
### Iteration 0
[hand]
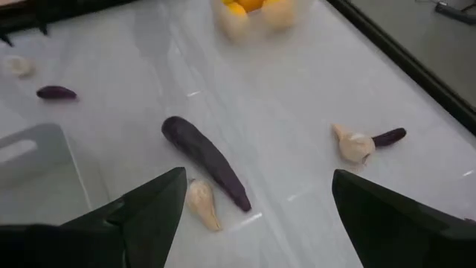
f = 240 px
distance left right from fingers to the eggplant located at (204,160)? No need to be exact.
left by 5 cm
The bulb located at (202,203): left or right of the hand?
left

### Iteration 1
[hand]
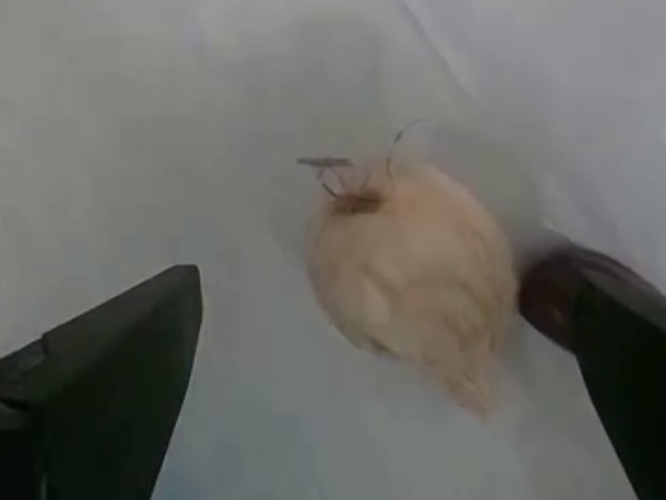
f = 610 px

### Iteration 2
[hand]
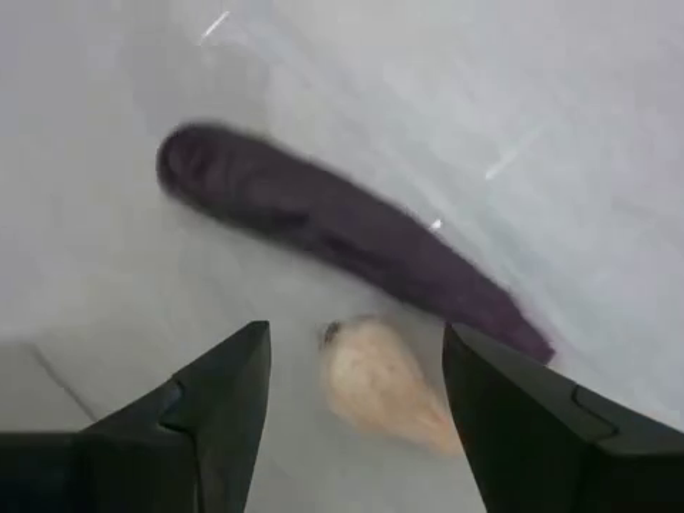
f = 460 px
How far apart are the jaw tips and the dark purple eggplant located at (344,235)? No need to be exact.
~6 cm

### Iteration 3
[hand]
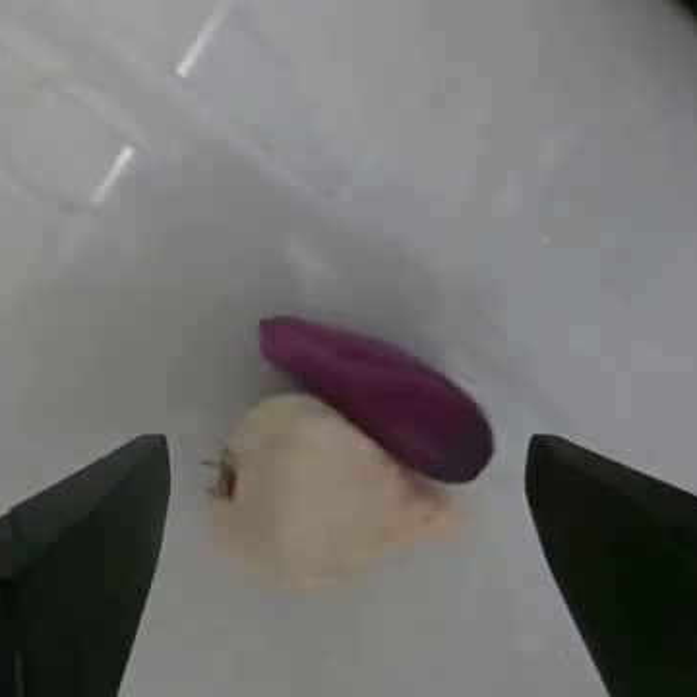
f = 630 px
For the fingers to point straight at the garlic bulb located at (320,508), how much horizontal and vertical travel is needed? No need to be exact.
left by 0 cm; down by 2 cm
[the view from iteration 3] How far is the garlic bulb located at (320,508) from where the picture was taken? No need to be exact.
~13 cm
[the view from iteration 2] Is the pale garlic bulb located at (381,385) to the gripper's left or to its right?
right
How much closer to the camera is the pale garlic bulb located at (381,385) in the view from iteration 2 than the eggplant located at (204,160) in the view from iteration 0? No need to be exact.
16 cm
